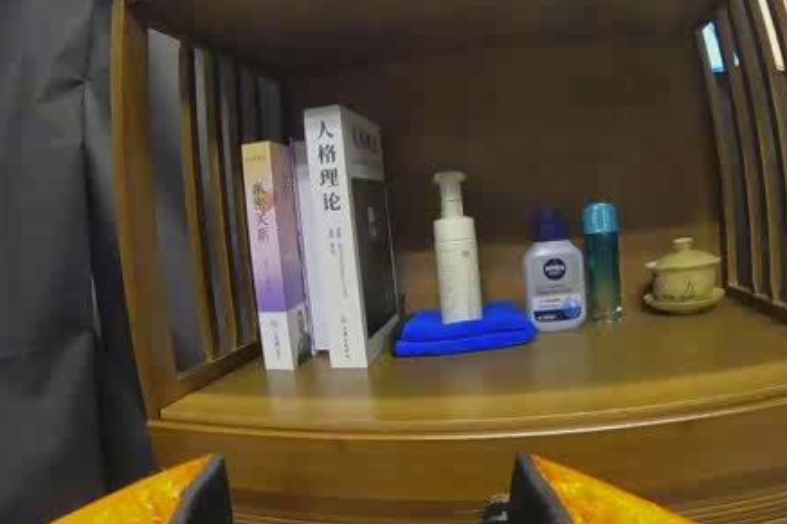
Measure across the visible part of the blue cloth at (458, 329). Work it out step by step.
Physical size ~ 12.7 cm
Edges: (399, 337), (529, 320)
Size in the image = sqrt((529 - 399)**2 + (337 - 320)**2) = 131 px
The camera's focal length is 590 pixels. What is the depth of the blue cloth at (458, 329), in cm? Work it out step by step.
Depth = focal length * physical size / size in the image = 590 * 12.7 / 131 = 57.2 cm
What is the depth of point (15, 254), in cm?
79.7
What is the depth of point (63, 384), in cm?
80.8
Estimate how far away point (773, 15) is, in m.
0.410
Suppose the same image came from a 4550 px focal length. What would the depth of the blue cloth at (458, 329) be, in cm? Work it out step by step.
Depth = focal length * physical size / size in the image = 4550 * 12.7 / 131 = 441.1 cm
